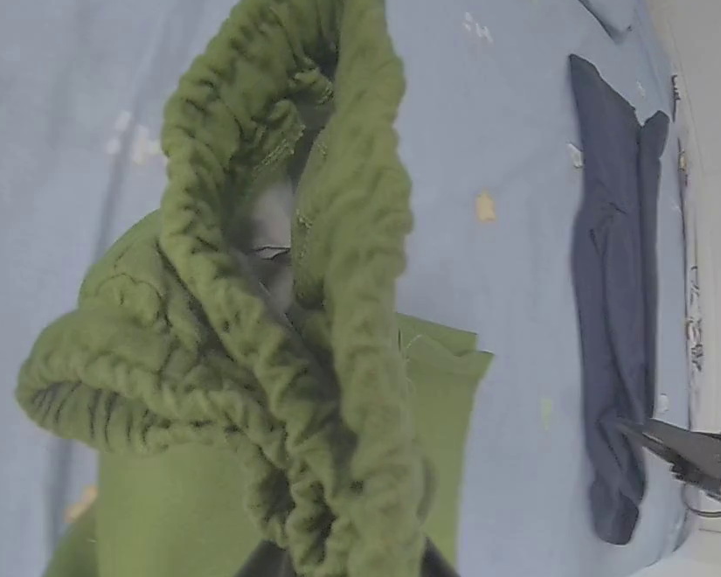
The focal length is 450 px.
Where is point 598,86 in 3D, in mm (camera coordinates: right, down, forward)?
(371, -315, 626)

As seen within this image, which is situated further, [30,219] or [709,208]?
[709,208]

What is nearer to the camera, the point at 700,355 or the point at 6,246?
the point at 6,246

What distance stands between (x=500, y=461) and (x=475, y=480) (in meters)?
0.039

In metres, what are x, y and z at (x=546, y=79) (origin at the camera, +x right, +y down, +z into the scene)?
(0.265, -0.297, 0.584)

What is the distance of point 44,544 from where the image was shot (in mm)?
211

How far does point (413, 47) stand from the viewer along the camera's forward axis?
0.438m

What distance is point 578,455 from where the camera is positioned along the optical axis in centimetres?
51.4

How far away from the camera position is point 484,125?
1.594 feet

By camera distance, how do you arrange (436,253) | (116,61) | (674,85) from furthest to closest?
(674,85)
(436,253)
(116,61)

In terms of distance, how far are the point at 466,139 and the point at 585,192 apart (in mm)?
239

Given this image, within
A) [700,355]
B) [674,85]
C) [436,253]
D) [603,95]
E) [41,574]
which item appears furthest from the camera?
[674,85]

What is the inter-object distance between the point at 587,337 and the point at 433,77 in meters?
0.365

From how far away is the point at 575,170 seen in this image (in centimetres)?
59.1

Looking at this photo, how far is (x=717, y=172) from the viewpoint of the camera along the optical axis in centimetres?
84.9

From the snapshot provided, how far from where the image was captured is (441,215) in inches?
16.78

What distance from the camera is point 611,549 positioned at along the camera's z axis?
1.809 ft

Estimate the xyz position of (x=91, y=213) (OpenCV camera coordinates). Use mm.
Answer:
(-169, -48, 255)

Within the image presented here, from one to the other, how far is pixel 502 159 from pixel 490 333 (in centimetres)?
20.1

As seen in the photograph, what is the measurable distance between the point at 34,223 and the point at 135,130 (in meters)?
0.092

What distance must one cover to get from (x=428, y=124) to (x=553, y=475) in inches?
16.33

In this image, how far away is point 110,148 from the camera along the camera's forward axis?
10.46 inches
